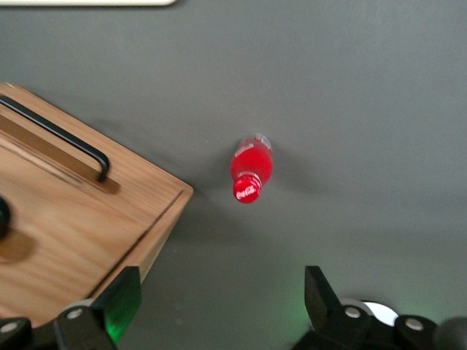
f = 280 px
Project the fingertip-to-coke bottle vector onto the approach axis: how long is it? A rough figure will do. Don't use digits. Sixteen centimetres.
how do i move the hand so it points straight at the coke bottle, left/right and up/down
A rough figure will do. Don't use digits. Two centimetres to the right, then four centimetres up.
